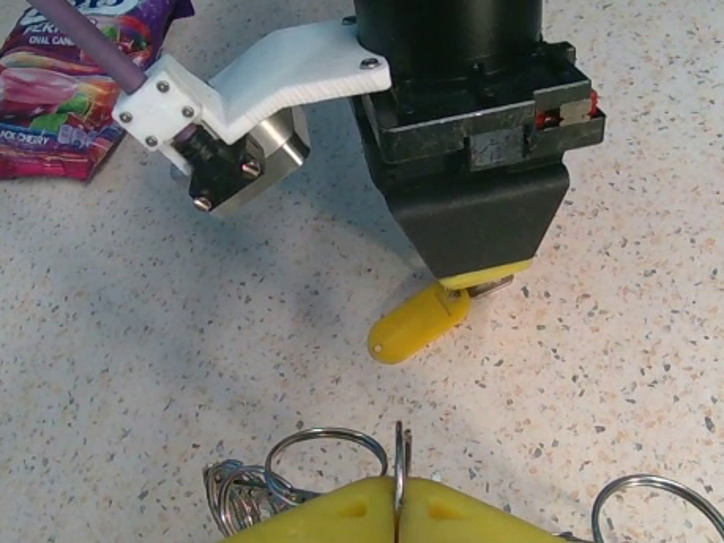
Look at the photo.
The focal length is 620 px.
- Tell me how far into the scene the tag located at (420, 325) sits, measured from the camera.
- 253 mm
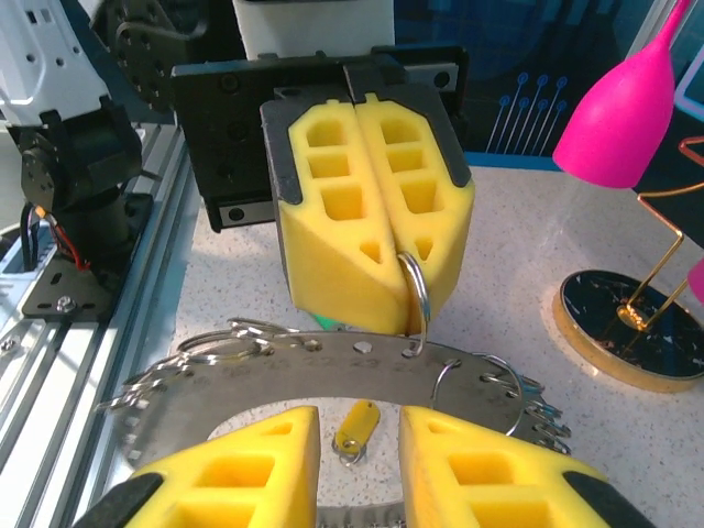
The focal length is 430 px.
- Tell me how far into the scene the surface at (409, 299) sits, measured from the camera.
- 94 mm
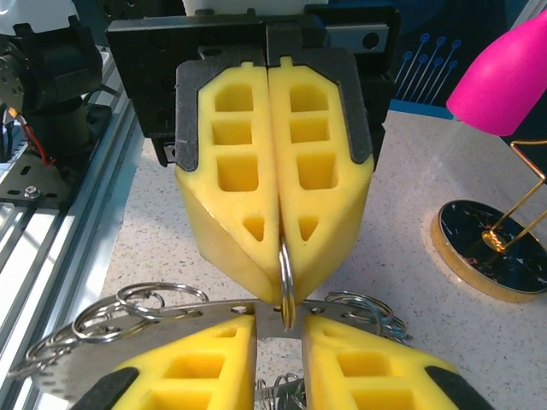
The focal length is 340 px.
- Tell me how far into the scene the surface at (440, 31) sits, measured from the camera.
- 661 mm
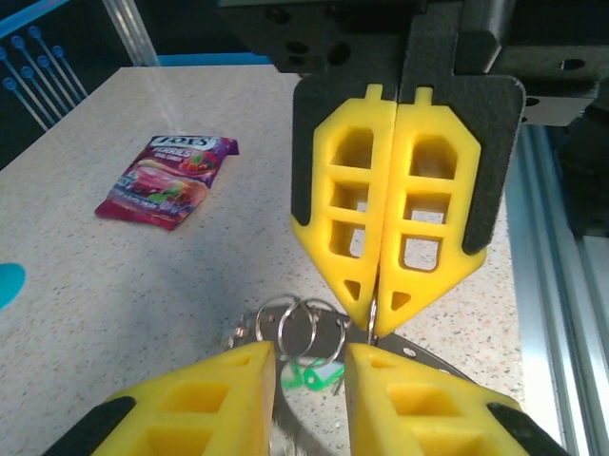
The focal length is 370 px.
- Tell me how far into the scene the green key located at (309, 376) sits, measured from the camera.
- 290 mm
